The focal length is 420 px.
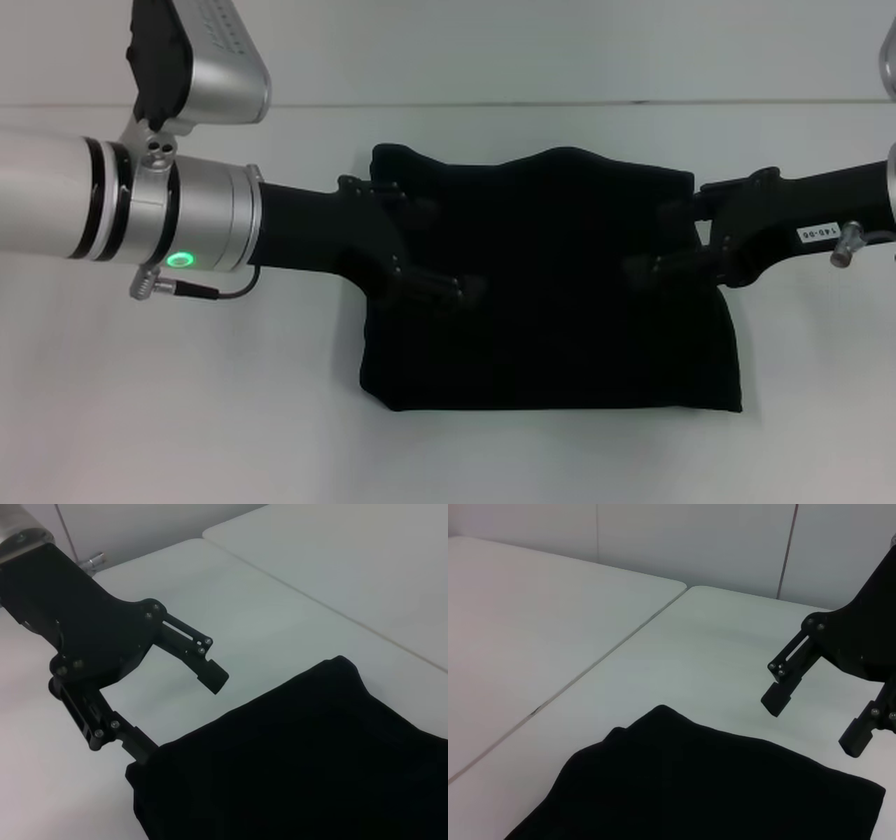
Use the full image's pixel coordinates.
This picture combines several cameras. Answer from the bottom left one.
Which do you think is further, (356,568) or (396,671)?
(356,568)

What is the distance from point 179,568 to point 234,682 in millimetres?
313

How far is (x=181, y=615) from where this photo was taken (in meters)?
0.577

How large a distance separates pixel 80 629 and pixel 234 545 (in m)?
0.532

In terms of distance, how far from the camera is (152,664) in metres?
0.498

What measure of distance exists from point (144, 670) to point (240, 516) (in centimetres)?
46.6

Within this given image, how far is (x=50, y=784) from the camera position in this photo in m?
0.383

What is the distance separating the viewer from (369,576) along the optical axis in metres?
0.577

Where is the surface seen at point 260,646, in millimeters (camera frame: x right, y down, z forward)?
(38, -31, 492)

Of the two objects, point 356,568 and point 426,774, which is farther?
point 356,568

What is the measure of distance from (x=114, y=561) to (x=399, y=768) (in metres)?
0.656

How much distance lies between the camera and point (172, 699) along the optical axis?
443 mm

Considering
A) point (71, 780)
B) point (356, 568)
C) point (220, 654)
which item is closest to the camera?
point (71, 780)

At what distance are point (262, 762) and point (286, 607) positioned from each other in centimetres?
25.6

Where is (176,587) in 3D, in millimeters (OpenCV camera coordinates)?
(-78, -130, 644)

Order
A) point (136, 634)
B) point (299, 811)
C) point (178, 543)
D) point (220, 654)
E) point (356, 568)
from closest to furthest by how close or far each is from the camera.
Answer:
point (136, 634) < point (299, 811) < point (220, 654) < point (356, 568) < point (178, 543)

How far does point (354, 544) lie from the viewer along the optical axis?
657 mm

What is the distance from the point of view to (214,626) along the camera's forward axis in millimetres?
541

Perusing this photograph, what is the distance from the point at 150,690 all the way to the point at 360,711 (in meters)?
0.218

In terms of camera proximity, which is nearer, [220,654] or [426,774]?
[426,774]

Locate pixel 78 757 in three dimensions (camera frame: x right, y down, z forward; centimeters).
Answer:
(-14.2, 8.0, 40.5)

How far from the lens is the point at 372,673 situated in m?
0.430

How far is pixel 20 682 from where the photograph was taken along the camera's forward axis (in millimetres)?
516
